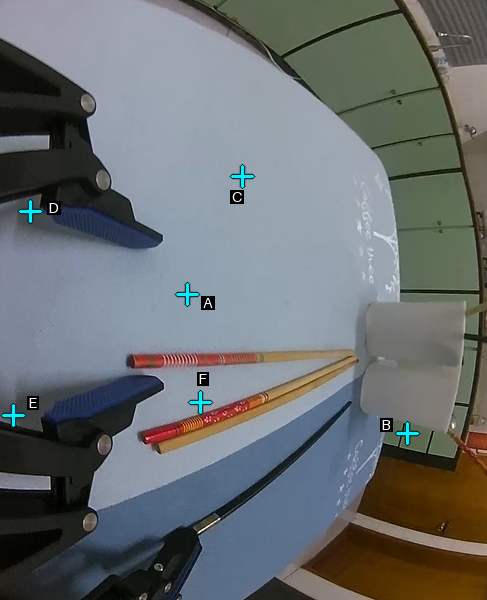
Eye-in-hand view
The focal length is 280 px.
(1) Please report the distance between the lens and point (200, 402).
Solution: Around 14.4 centimetres.
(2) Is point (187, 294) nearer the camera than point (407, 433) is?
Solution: Yep.
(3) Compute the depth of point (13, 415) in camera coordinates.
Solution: Around 7.6 centimetres.
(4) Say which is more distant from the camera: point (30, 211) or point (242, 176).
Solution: Point (242, 176).
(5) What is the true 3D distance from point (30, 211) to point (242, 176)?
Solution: Around 12.6 centimetres.
